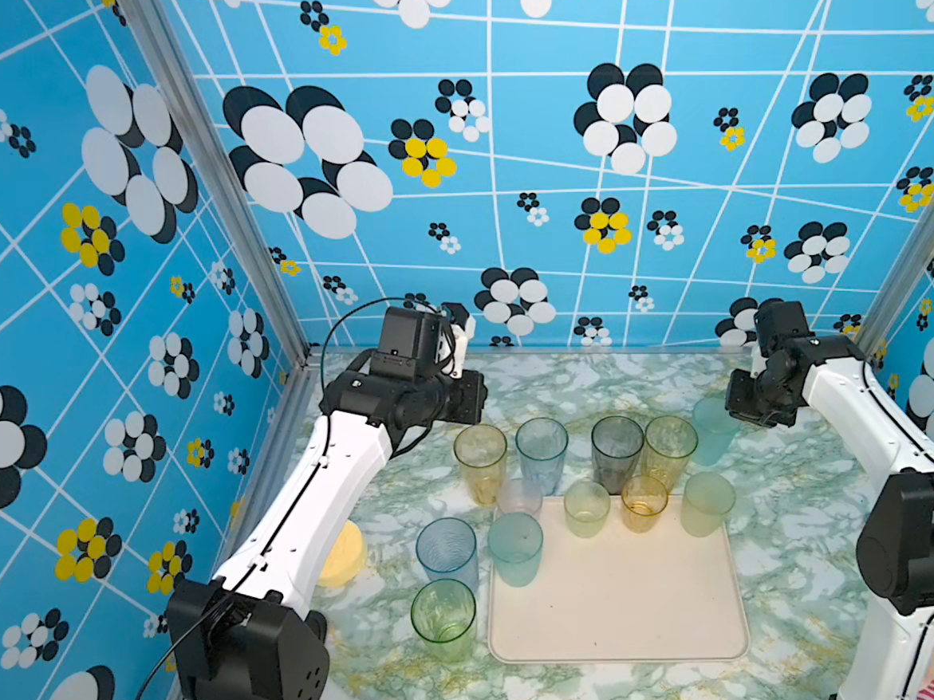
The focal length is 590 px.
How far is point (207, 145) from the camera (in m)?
0.901
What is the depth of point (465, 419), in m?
0.723
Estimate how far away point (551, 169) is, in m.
0.970
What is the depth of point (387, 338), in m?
0.612
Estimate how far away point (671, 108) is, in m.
0.900
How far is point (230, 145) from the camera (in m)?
0.930
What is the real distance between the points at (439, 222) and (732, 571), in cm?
77.1
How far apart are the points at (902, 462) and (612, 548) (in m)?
0.496
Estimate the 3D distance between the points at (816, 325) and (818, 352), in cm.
60.1
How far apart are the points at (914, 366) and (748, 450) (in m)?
0.349
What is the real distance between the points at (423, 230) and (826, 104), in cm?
68.3
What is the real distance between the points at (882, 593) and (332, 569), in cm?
72.9
